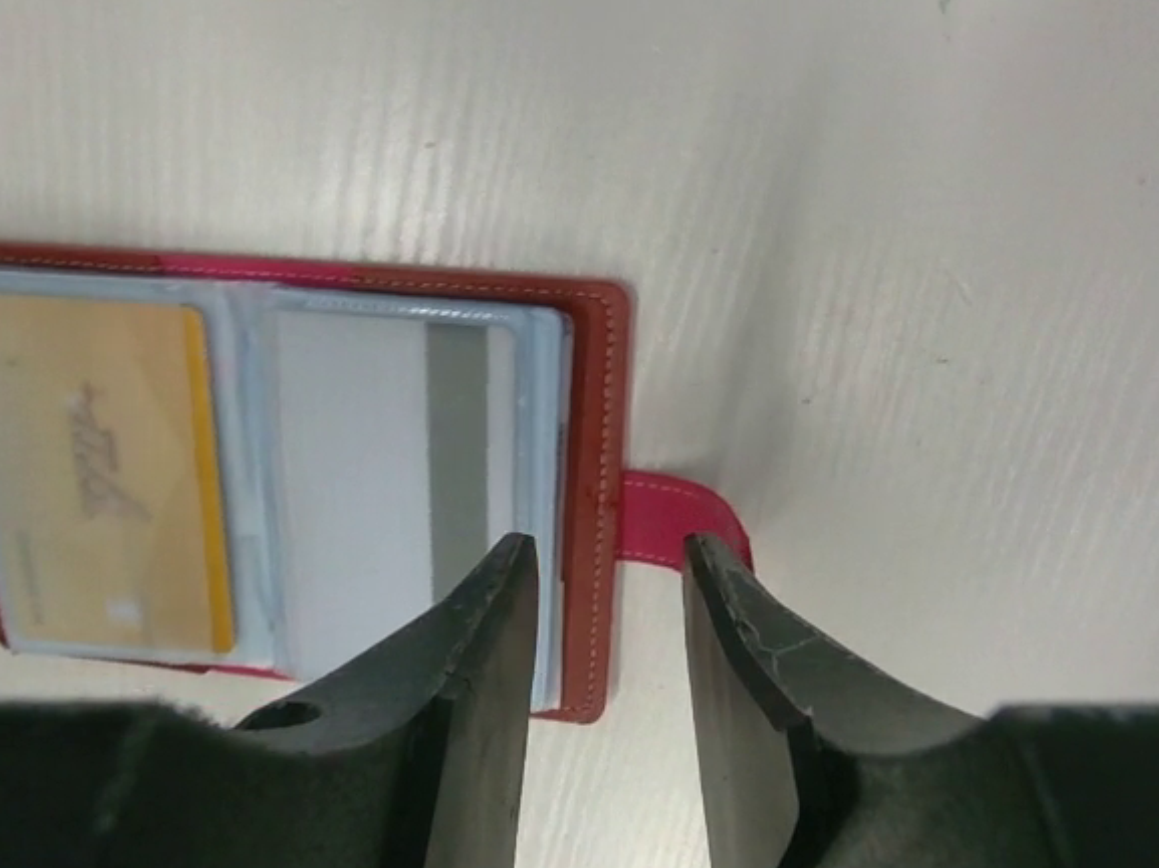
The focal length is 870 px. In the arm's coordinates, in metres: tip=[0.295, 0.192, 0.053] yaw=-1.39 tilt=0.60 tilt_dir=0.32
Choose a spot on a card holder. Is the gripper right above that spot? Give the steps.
Card holder: pixel (256, 529)
Spot straight below the gripper: (626, 474)
Offset right in the image ≈ -0.084 m
Offset up in the image ≈ -0.014 m
Image right, in the arm's axes = (cos(yaw), sin(yaw)) = (cos(-1.39), sin(-1.39)) = (0.180, -0.984)
Image up, in the arm's axes = (-sin(yaw), cos(yaw)) = (0.984, 0.180)
Move = offset right · image right + offset up · image up = -0.084 · (0.180, -0.984) + (-0.014) · (0.984, 0.180) = (-0.029, 0.080) m
Goal = tip + move = (0.295, 0.192) + (-0.029, 0.080) = (0.266, 0.272) m
Distance to move = √((-0.029)² + 0.080²) = 0.085 m
Lined up (within 0.02 m)? 0.085 ≥ 0.02, so no
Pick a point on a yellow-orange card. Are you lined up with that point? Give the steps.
Yellow-orange card: pixel (85, 382)
Spot straight below the gripper: (626, 474)
Offset right in the image ≈ -0.119 m
Offset up in the image ≈ 0.019 m
Image right, in the arm's axes = (cos(yaw), sin(yaw)) = (cos(-1.39), sin(-1.39)) = (0.180, -0.984)
Image up, in the arm's axes = (-sin(yaw), cos(yaw)) = (0.984, 0.180)
Move = offset right · image right + offset up · image up = -0.119 · (0.180, -0.984) + 0.019 · (0.984, 0.180) = (-0.003, 0.121) m
Goal = tip + move = (0.295, 0.192) + (-0.003, 0.121) = (0.292, 0.313) m
Distance to move = √((-0.003)² + 0.121²) = 0.121 m
Lined up (within 0.02 m)? 0.121 ≥ 0.02, so no
